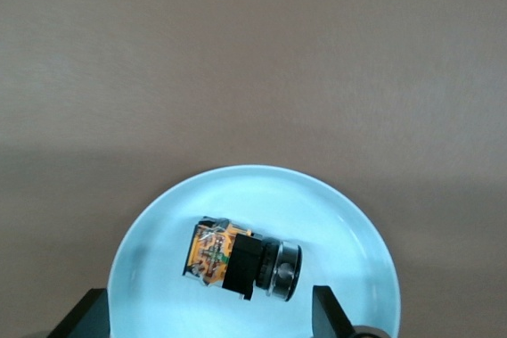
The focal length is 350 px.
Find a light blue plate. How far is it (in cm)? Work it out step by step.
Pixel: (175, 325)
Opposite edges: (111, 269), (394, 269)
Apparent size = 394 − 111 = 283 px
Real size ≈ 17.8 cm
Distance = focal length × real size / apparent size = 350 × 17.8 / 283 = 22.0 cm
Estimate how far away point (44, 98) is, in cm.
23.2
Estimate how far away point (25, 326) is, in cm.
24.5
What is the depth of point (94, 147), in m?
0.234
